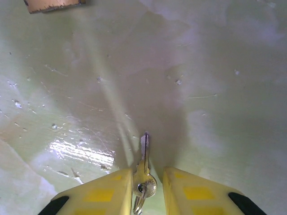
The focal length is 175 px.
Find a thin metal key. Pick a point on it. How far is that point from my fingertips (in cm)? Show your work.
Where the fingertips would meet: at (147, 176), depth ≈ 9.3 cm
Thin metal key: at (144, 168), depth ≈ 9.4 cm
Ahead = object depth - fingertip depth = 9.4 - 9.3 = 0.1 cm
Right of the fingertips ≈ -0.2 cm
Down from the fingertips ≈ -0.4 cm
Straight-line distance = √(ahead² + right² + down²) = √(0.1² + (-0.2)² + (-0.4)²) = 0.5 cm
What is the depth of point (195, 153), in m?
0.09
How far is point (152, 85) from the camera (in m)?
0.09
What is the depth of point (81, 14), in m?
0.10
